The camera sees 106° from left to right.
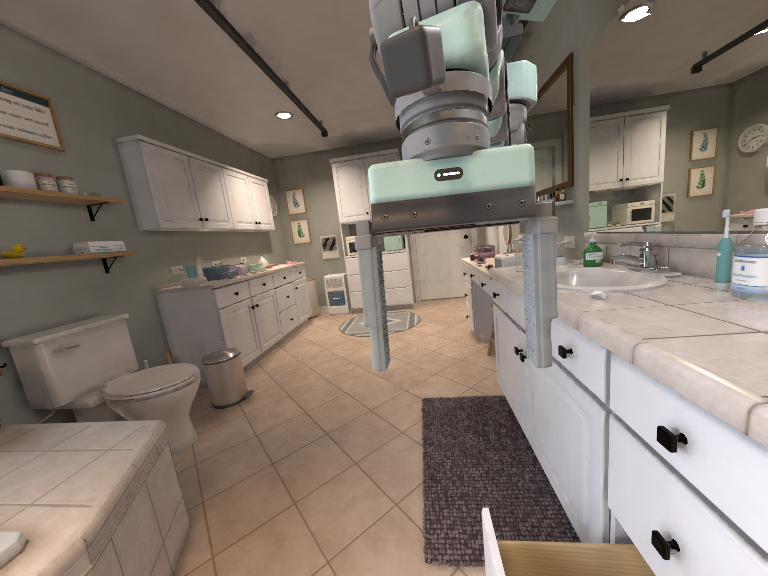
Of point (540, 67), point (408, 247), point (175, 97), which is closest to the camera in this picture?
point (540, 67)

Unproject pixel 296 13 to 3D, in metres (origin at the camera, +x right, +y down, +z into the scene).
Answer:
(-0.526, -1.649, 1.740)

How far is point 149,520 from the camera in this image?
3.050 feet

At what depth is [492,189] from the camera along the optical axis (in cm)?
19.4

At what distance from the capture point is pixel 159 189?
2236 mm

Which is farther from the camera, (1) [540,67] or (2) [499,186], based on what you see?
(1) [540,67]

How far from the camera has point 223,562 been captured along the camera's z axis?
102.8 cm

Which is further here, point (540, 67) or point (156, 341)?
point (156, 341)

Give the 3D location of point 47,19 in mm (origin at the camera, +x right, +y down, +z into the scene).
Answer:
(-1839, -1467, 1583)

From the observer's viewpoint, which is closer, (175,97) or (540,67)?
(540,67)

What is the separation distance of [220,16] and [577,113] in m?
2.042

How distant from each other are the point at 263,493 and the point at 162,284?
76.30 inches

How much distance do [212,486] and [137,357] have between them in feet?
4.358

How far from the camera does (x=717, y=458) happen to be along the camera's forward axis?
1.365 ft

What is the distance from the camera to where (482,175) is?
0.193 meters

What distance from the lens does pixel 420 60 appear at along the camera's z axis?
0.132m

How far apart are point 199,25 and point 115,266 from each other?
1655 millimetres

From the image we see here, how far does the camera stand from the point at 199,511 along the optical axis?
1.247 metres

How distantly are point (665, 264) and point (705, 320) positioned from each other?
0.639 m

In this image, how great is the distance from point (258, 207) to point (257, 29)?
79.63 inches

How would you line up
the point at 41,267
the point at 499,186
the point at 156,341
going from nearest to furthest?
the point at 499,186, the point at 41,267, the point at 156,341

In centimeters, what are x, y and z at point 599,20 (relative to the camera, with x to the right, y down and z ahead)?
(101.4, -125.9, 136.4)

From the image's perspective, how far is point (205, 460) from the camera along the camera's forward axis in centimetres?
155.7
